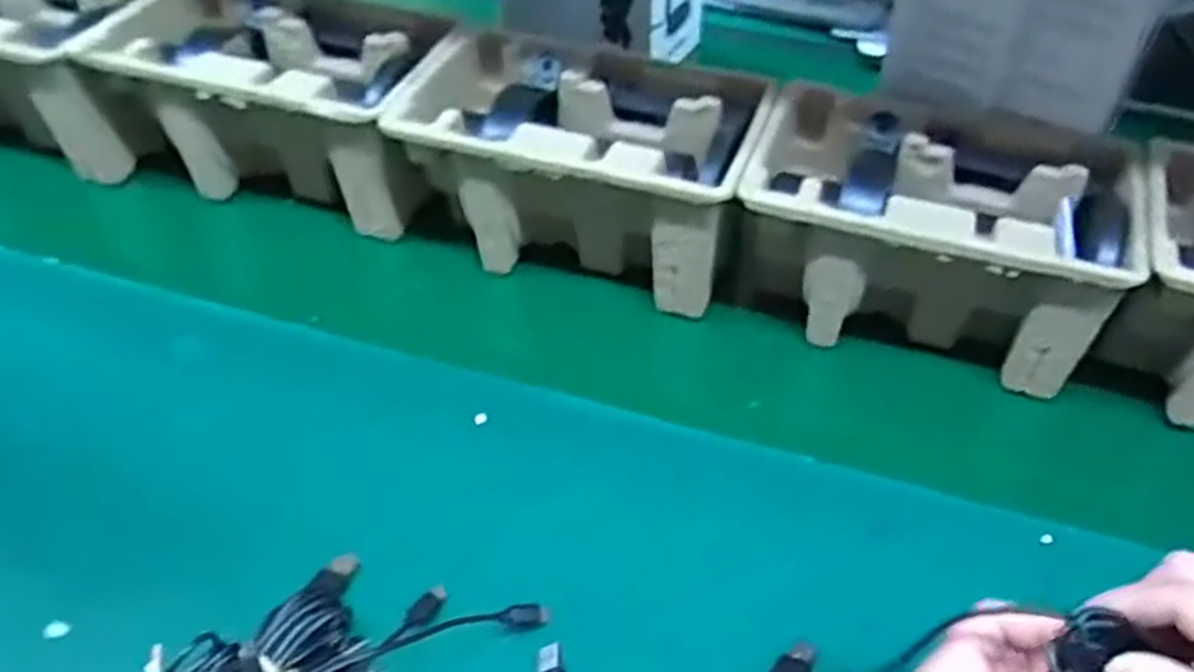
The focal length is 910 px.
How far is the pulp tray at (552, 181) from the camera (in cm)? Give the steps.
Edge pixels: (379, 119), (734, 199)
Physical size ≈ 24.6 cm
Apparent size = √((734 - 379)² + (199 - 119)²) = 364 px
Depth = focal length × physical size / apparent size = 910 × 24.6 / 364 = 61.5 cm
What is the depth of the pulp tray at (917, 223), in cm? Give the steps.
Edge pixels: (738, 186), (1150, 275)
Physical size ≈ 27.0 cm
Apparent size = √((1150 - 738)² + (275 - 186)²) = 422 px
Depth = focal length × physical size / apparent size = 910 × 27.0 / 422 = 58.2 cm
